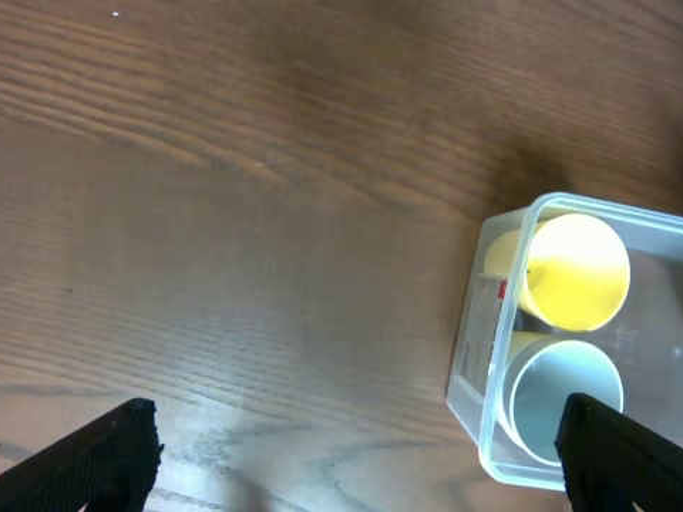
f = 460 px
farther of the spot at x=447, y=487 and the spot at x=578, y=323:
The spot at x=447, y=487
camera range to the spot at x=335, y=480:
14.7 in
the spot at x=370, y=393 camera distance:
14.7 in
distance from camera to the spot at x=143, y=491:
3.7 in
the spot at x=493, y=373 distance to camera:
10.9 in
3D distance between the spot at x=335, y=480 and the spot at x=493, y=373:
6.9 in
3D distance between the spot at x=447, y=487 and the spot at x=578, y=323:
7.4 in
